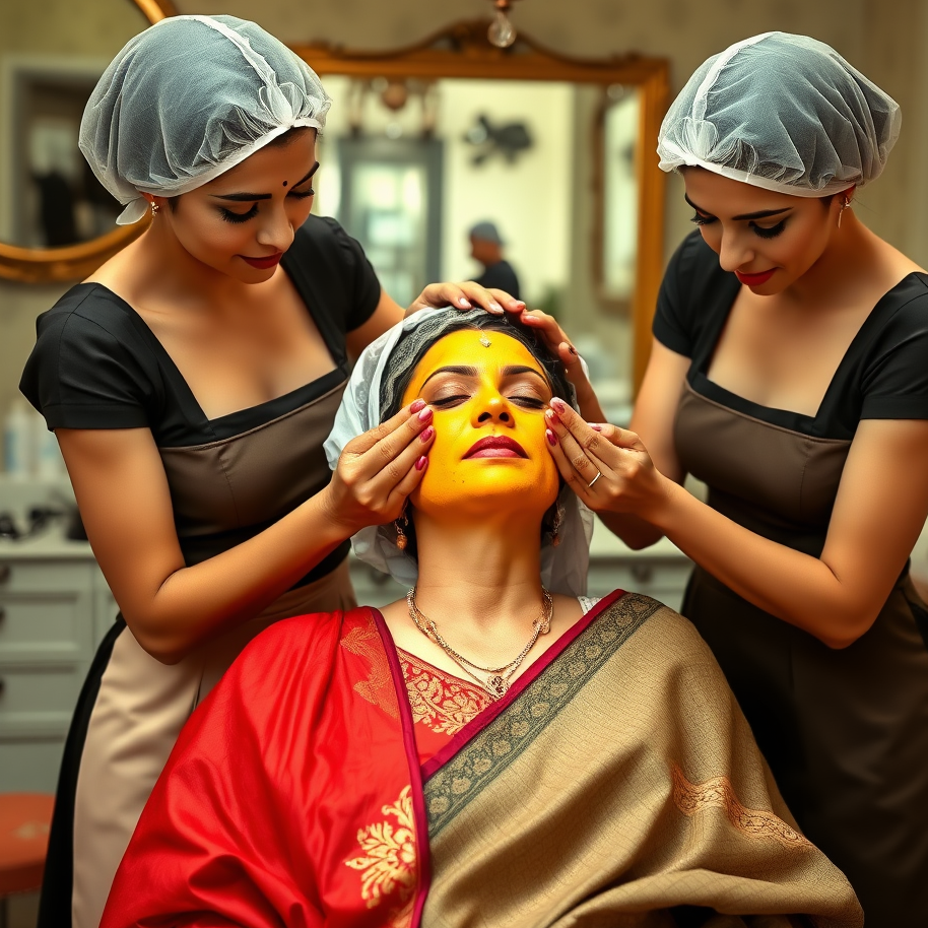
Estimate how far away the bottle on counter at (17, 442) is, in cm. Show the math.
Edge pixels: (19, 399), (18, 477)
True size ≈ 22.0 cm
Size in pixels = √((19 − 18)² + (477 − 399)²) = 78 px
Focal length ≈ 1170 px
Distance from the camera = focal length × true size ÷ size in pixels = 1170 × 22.0 ÷ 78 = 330.0 cm
